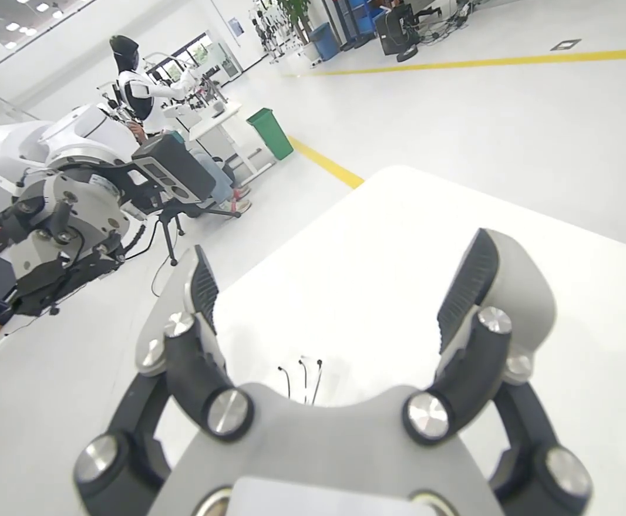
- Pick the nearer of the spot at pixel (94, 204) and the spot at pixel (550, 211).
- The spot at pixel (94, 204)
- Estimate the distance from the camera to the spot at pixel (76, 326). I need it in meters.
- Approx. 2.63 metres
- Give me the range from the camera to the spot at pixel (285, 175). I need it in meters.
- Approx. 2.40 metres
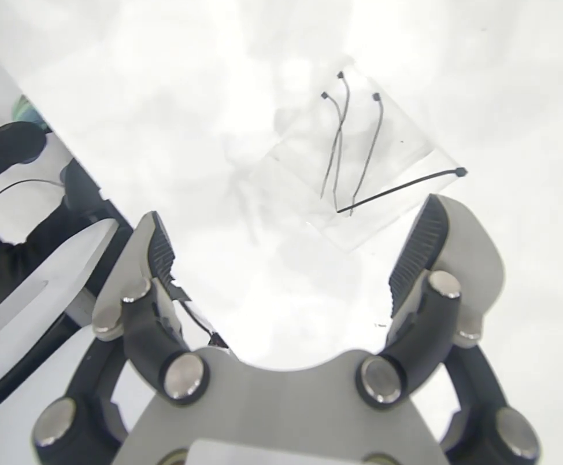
- Pick the nearer of the spot at pixel (6, 451) and the spot at pixel (147, 63).
- The spot at pixel (147, 63)
- Estimate the distance from the camera to the spot at pixel (218, 316). I need it in meters.
- Approx. 0.35 metres
- Give me the range from the camera to the spot at pixel (519, 126). I need it in meters.
- Approx. 0.16 metres
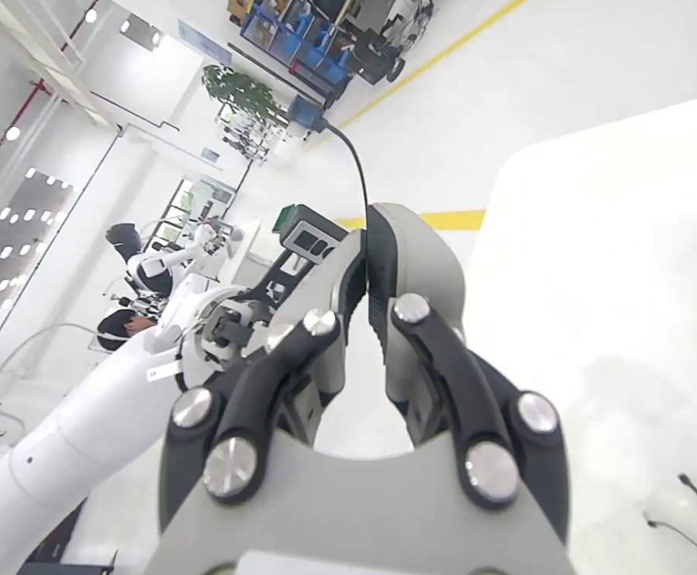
- Pick the nearer of the spot at pixel (418, 34) and the spot at pixel (685, 64).
- The spot at pixel (685, 64)
- Estimate the distance from the camera to the spot at pixel (499, 263). I need it in meters.
- Approx. 0.46 metres
- Give me the range from the camera to the spot at pixel (615, 56). I need it in meters.
- Approx. 1.14 metres
